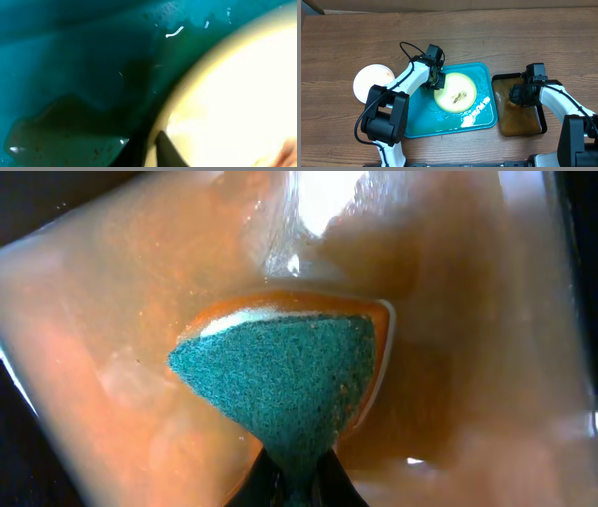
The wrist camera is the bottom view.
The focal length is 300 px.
Nearer to camera: pixel 46,470, or the green sponge at 279,376?
the green sponge at 279,376
Please report the distance between the lens and pixel 294,412.
roughly 7.0cm
What's the depth of pixel 221,283 in this frame?
roughly 8.4cm
what is distance of pixel 249,227 to the camera
roughly 7.9cm
